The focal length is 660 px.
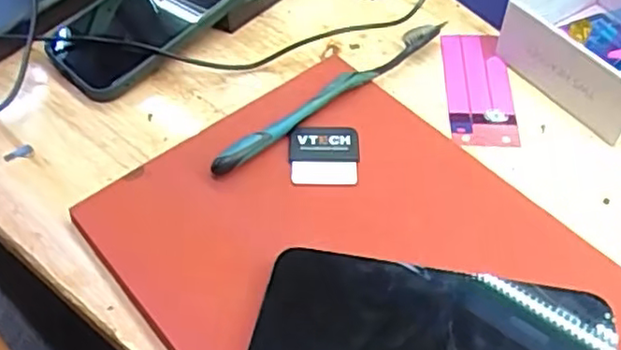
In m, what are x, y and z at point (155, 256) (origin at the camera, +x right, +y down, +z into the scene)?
(-0.079, 0.042, 0.337)

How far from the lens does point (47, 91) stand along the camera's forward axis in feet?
1.37

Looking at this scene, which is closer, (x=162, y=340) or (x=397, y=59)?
(x=162, y=340)

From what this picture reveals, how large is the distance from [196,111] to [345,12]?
14.1 cm

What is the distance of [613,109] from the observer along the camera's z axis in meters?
0.38

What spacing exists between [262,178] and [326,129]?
4.9 cm

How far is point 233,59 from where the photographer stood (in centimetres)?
44.2

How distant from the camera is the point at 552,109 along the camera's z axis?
1.339 ft

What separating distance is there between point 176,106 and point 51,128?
0.08 m

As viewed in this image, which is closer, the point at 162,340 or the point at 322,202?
the point at 162,340

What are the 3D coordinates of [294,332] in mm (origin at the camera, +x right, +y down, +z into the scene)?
(-8, 73, 303)

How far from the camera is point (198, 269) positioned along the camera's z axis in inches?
12.99

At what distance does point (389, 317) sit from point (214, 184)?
4.97 inches

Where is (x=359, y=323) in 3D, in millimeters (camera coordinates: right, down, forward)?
(23, 69, 306)

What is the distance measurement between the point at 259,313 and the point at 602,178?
209mm

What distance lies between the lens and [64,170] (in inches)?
15.00

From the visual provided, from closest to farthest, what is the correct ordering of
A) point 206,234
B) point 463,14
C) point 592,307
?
point 592,307 < point 206,234 < point 463,14

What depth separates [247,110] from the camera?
40.4 centimetres

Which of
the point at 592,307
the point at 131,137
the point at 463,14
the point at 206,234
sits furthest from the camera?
the point at 463,14

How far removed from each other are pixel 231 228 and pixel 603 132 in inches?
8.83

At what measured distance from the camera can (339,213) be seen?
350 millimetres

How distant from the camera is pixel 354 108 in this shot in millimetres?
401
